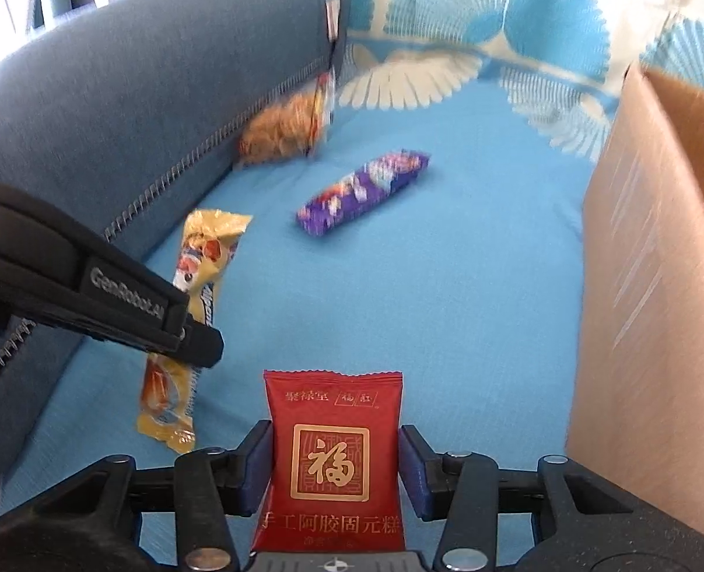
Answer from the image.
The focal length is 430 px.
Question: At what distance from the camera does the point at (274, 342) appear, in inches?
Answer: 9.4

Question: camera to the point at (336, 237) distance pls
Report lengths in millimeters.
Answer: 295

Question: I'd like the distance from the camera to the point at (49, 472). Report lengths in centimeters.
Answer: 18.1

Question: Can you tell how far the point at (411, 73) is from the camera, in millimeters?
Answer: 452

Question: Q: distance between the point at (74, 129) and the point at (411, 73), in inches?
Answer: 14.3

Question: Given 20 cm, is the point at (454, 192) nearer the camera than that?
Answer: no

